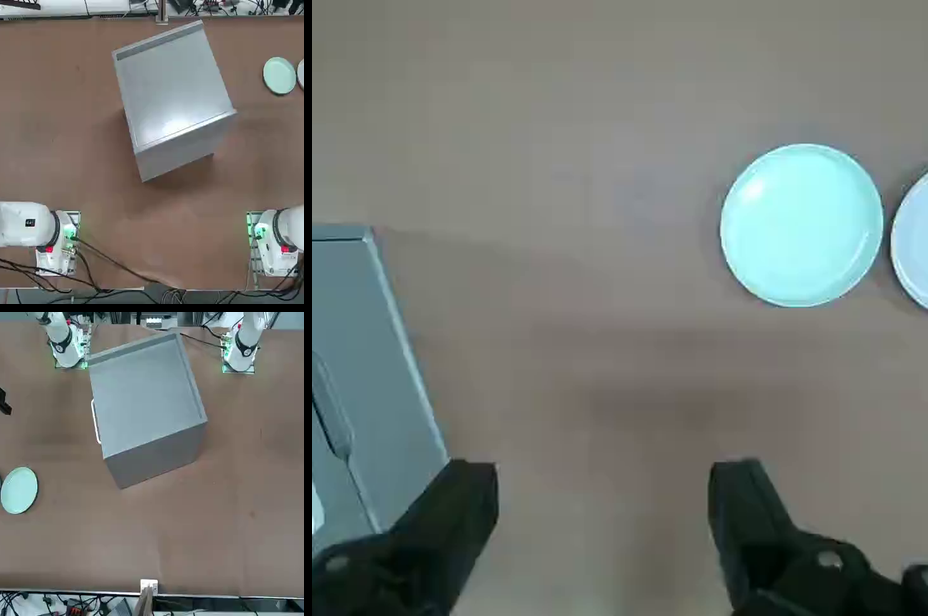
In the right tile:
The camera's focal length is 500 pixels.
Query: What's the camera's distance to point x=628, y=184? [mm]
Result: Looks like 585 mm.
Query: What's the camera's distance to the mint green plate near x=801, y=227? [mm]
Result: Looks like 575 mm.
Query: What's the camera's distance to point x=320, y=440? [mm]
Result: Looks like 452 mm.
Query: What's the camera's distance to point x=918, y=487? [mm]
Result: Looks like 609 mm.
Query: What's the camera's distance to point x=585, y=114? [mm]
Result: Looks like 578 mm.
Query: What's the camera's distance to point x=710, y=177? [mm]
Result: Looks like 578 mm.
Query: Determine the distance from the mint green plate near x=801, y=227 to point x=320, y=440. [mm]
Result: It comes to 542 mm.
